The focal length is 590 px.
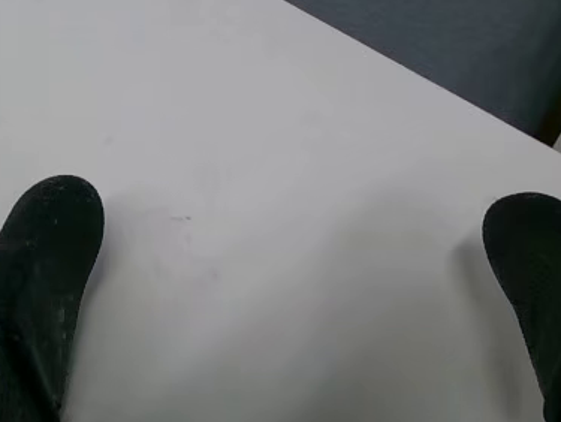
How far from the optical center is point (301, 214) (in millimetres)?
127

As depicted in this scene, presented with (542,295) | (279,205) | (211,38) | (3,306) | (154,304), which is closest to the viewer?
(3,306)

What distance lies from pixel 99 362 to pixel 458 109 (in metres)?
0.12

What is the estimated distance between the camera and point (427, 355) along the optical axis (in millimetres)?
107

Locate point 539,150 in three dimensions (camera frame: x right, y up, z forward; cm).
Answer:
(6.8, 1.6, 16.0)

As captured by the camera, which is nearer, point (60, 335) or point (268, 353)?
point (60, 335)

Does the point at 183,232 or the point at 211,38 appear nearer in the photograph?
the point at 183,232

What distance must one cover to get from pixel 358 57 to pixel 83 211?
0.12 m

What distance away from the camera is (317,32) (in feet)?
0.62

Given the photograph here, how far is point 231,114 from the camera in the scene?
150mm

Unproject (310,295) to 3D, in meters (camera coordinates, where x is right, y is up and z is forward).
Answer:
(0.005, -0.016, 0.113)

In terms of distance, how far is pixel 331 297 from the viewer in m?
0.11

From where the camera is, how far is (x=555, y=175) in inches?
5.98

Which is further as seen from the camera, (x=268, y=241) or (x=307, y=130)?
(x=307, y=130)

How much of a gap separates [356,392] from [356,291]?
2.1cm

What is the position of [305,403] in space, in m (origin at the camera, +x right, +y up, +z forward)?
(0.004, -0.031, 0.098)

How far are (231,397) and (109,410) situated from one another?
19 millimetres

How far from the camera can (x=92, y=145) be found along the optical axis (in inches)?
5.24

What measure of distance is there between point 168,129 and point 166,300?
0.166ft

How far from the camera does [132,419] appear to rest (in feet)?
0.30

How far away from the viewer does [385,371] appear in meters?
0.10

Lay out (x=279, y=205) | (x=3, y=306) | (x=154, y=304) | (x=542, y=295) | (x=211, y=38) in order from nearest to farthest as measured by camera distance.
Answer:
(x=3, y=306) → (x=542, y=295) → (x=154, y=304) → (x=279, y=205) → (x=211, y=38)
